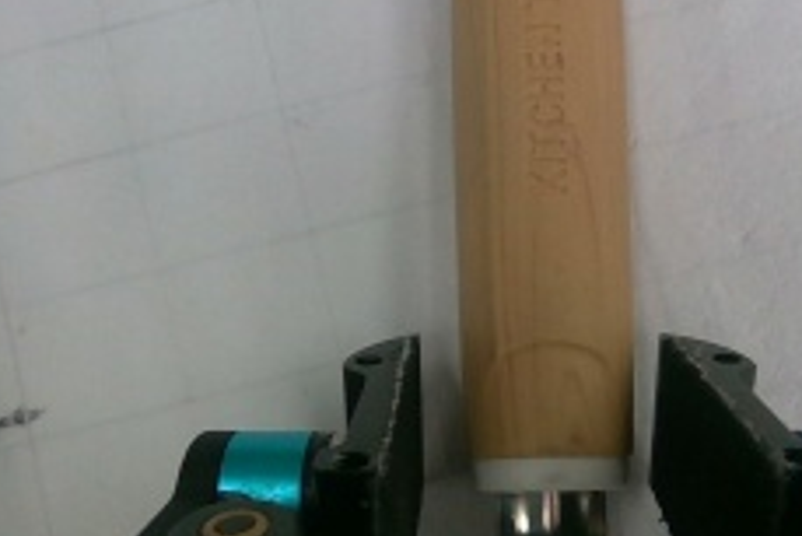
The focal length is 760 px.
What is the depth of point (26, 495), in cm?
11.2
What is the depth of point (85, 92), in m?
0.116
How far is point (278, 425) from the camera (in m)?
0.112
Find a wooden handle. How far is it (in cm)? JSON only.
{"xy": [544, 197], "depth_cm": 9.6}
